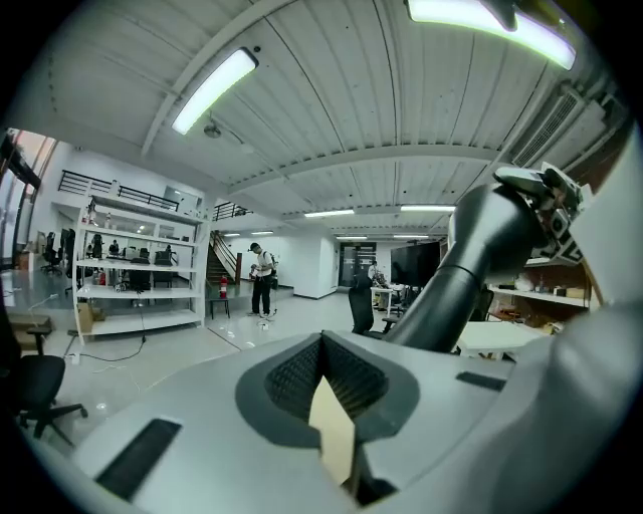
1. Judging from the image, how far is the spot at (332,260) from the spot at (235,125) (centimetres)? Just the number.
475
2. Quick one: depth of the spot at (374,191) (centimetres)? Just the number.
308
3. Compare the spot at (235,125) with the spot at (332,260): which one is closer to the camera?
spot at (235,125)
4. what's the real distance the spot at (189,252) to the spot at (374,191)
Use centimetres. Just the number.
676
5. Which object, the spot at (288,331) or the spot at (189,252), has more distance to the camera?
spot at (189,252)
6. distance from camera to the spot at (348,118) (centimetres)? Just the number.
140
